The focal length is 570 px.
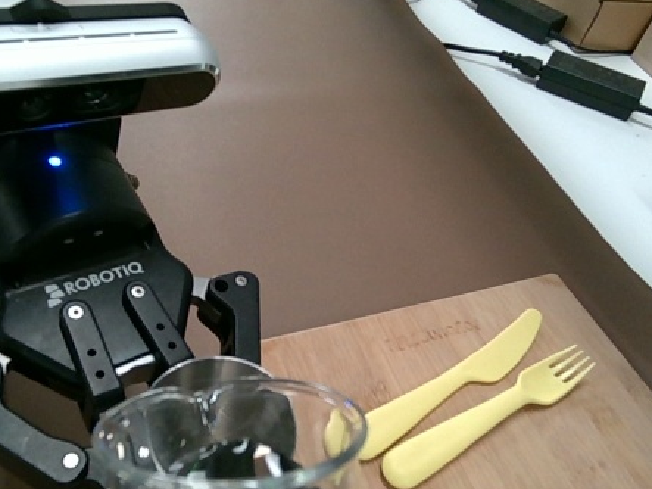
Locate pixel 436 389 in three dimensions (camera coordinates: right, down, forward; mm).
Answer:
(66, 87, 342)

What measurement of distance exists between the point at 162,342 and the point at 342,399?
94 mm

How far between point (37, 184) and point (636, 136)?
24.31 inches

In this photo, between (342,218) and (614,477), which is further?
(342,218)

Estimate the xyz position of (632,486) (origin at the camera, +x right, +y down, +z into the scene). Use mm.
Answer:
(173, 137, 324)

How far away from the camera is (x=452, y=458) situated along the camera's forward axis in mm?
313

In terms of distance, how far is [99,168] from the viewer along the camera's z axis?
0.746ft

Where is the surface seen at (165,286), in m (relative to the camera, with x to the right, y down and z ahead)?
(-0.066, 0.017, 0.229)

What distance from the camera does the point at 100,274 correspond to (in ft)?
0.733

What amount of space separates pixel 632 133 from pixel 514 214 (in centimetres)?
23.6

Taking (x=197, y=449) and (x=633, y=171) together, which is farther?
(x=633, y=171)

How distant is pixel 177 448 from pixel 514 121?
56.0cm

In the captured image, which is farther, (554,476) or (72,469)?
(554,476)

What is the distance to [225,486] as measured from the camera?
106 mm

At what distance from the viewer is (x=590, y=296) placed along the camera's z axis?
0.443 m

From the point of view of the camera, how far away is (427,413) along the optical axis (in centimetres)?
33.0

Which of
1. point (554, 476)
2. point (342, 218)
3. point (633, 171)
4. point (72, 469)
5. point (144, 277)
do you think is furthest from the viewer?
point (633, 171)

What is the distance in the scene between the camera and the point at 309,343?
0.356 m

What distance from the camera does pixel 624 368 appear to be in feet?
1.256

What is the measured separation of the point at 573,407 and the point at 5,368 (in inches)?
12.47

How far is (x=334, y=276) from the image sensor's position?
421 mm

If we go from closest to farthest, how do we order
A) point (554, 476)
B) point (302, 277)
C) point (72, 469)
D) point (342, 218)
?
point (72, 469) → point (554, 476) → point (302, 277) → point (342, 218)

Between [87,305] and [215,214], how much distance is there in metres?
0.240
